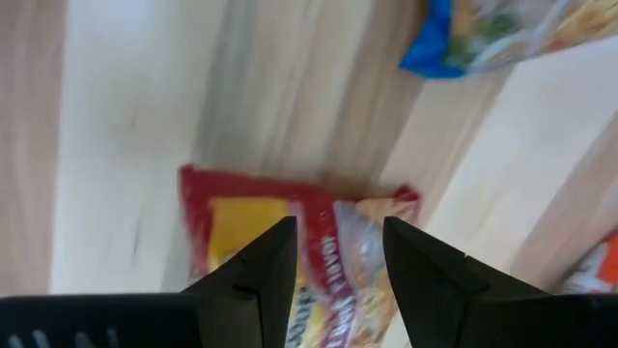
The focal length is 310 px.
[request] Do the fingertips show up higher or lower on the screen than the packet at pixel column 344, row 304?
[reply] Higher.
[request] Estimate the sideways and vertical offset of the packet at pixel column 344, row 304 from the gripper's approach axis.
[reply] Right by 0.4 cm / down by 4.5 cm.
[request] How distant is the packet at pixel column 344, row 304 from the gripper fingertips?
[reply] Approximately 4.8 cm.
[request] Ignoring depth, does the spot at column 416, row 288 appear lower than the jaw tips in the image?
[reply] Yes.
